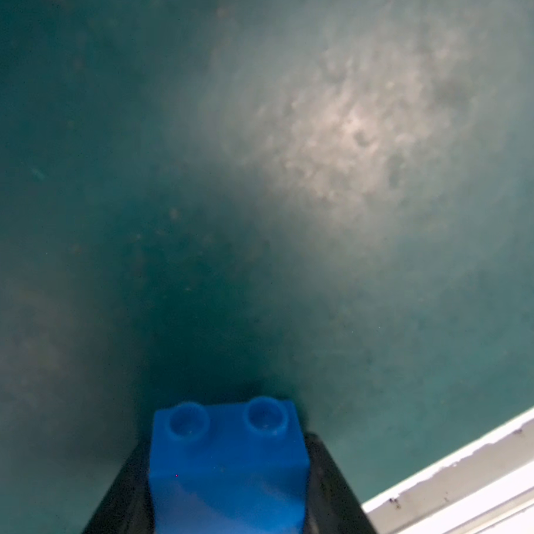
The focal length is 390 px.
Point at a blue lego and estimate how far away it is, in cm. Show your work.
Location: (229, 459)
Edges: (149, 470), (308, 470)
Apparent span = 308 - 149 = 159 px
Actual span ≈ 3.0 cm
Depth = focal length × actual span / apparent span = 390 × 3.0 / 159 = 7.4 cm
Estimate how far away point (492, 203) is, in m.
0.075
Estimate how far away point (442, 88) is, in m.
0.066
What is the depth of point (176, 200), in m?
0.070
